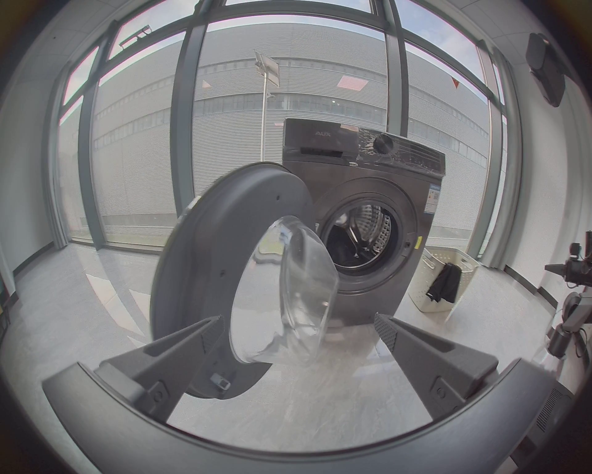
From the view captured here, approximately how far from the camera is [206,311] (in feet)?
0.448

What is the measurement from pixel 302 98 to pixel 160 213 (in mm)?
1356

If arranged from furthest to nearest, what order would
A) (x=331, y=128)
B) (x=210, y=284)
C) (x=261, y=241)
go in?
(x=331, y=128) > (x=261, y=241) > (x=210, y=284)

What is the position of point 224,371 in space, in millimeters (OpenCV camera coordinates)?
(-98, 185, 168)

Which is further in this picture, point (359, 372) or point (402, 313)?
point (402, 313)

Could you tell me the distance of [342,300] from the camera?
2.090 feet

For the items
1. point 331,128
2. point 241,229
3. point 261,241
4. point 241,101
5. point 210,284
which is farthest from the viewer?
point 241,101

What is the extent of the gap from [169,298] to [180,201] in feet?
3.781

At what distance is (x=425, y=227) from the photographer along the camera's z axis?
52.1 centimetres

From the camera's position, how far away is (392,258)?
57.5 cm

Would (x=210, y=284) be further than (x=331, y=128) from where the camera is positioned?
No

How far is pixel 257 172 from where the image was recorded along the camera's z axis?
189 millimetres

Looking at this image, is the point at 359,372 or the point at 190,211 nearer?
the point at 190,211

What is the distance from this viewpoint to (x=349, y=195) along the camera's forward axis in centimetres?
47.6

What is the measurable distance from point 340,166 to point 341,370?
75.2 centimetres

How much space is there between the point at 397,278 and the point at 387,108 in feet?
3.812

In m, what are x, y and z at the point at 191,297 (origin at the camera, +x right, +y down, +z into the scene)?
(-0.096, 0.056, 0.126)

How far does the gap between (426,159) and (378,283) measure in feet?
1.683

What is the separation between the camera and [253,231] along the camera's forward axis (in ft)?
0.602

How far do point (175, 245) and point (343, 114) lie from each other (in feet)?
4.019

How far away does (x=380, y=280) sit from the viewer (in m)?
0.613

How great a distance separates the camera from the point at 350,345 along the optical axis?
0.626 m

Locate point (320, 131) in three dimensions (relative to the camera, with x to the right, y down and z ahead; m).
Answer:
(0.069, -0.293, 0.394)
